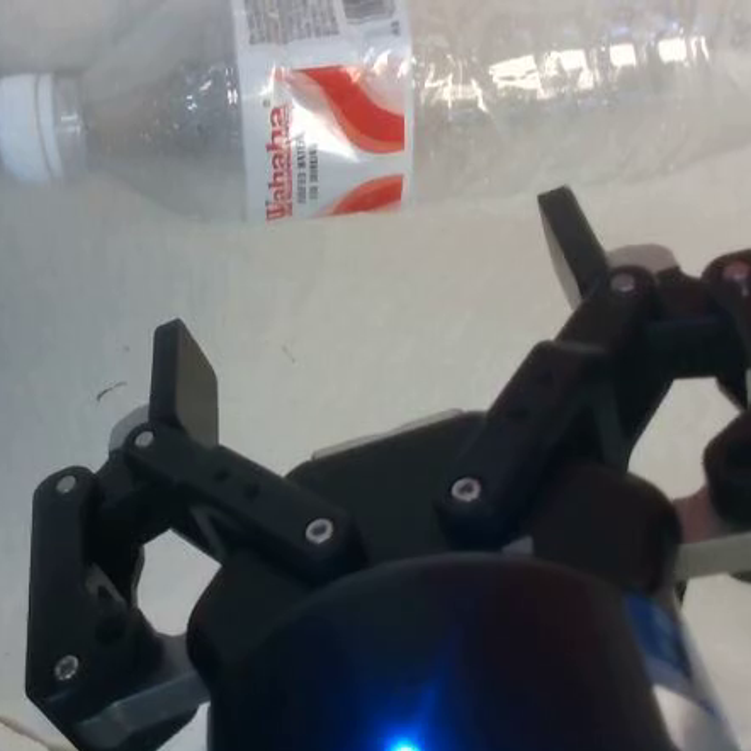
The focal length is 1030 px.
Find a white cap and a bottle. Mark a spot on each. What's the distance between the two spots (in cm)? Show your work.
White cap: pixel (24, 119), depth: about 30.5 cm
Bottle: pixel (231, 109), depth: about 29.0 cm
Difference in the image plane: about 6.1 cm
Depth difference = 30.5 - 29.0 = 1.5 cm
Total distance = sqrt(difference in the image plane^2 + depth difference^2) = sqrt(6.1^2 + 1.5^2) = 6.3 cm
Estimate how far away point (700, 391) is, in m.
0.470
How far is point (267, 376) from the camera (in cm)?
44.3
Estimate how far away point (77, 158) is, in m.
0.312
